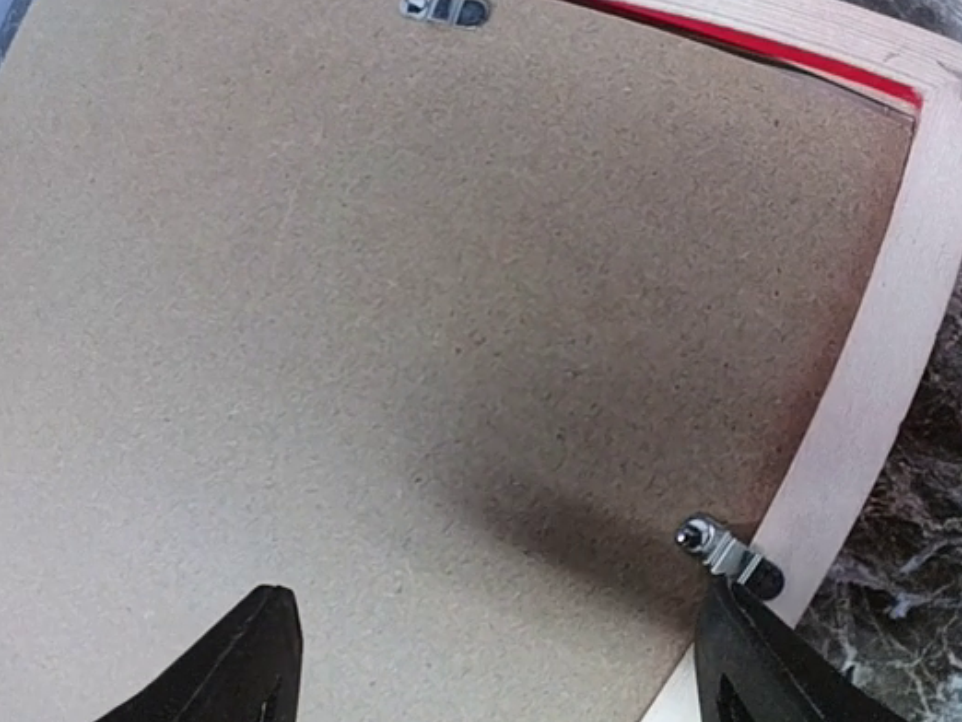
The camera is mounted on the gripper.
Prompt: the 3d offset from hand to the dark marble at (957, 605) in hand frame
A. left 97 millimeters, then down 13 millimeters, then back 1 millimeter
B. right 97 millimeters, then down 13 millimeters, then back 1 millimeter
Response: B.

